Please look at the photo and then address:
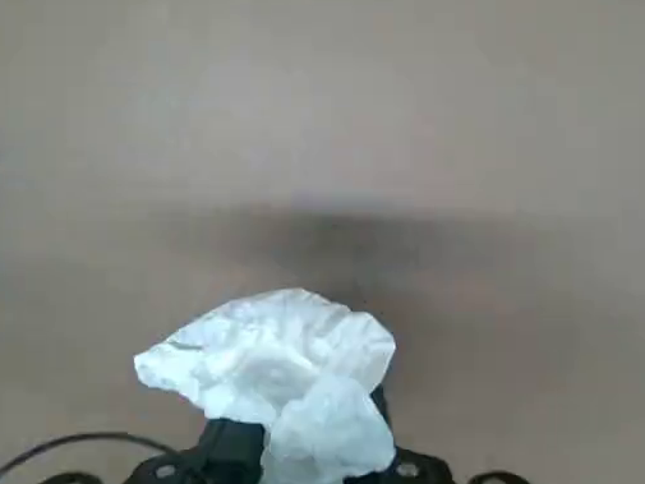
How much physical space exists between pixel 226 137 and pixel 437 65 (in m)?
0.12

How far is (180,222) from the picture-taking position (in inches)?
10.56

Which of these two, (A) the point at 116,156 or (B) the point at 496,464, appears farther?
(B) the point at 496,464

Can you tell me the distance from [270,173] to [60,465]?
210 millimetres

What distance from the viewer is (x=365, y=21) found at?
255mm

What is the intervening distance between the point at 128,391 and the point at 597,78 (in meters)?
0.31

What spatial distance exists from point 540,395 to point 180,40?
0.28 metres

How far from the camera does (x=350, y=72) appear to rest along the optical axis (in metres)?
0.26

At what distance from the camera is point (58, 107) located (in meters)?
0.26

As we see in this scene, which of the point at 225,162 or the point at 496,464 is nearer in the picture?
the point at 225,162

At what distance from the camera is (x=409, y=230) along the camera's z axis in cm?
26.9

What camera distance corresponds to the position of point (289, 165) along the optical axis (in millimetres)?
264

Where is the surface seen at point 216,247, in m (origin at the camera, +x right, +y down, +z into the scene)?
(-0.057, 0.003, 0.270)

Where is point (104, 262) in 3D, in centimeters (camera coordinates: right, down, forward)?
(-11.9, 1.1, 27.1)

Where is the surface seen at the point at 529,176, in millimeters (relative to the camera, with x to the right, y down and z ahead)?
(112, -35, 265)

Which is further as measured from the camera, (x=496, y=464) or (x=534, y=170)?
(x=496, y=464)

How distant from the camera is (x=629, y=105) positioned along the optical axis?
260 mm

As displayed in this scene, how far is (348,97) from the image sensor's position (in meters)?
0.26

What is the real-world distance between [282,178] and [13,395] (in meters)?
0.20

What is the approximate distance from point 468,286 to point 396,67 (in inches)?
4.90

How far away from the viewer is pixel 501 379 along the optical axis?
281 mm
